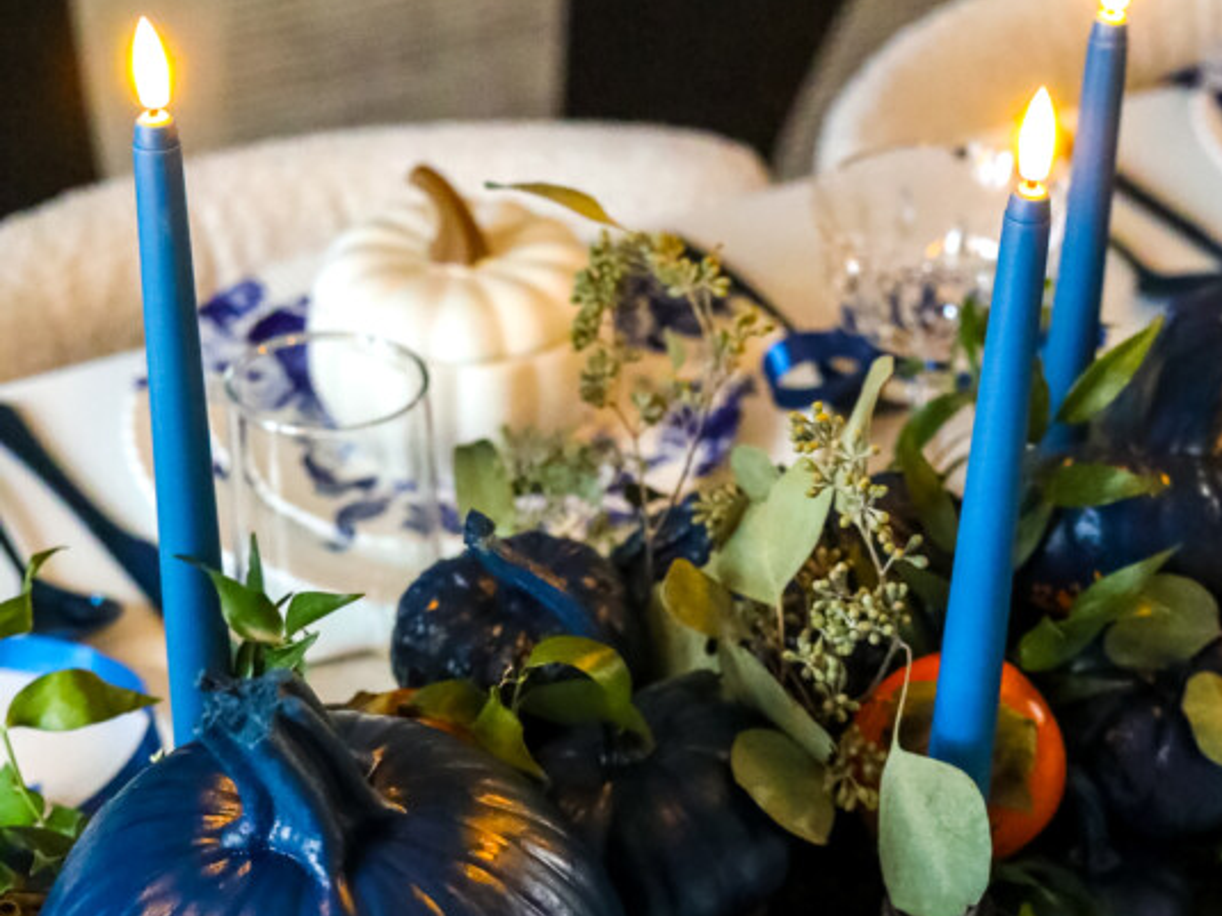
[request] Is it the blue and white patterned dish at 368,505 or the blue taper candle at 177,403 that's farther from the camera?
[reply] The blue and white patterned dish.
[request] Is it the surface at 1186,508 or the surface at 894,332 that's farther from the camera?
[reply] The surface at 894,332.
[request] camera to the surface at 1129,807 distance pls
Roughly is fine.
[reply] 97 cm.
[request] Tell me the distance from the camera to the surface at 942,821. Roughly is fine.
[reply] 88 cm.
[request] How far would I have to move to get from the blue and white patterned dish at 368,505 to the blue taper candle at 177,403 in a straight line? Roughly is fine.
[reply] 33 cm.
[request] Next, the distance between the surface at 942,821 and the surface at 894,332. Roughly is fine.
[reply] 53 cm.
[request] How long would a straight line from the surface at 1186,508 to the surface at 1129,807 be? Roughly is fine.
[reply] 9 cm.
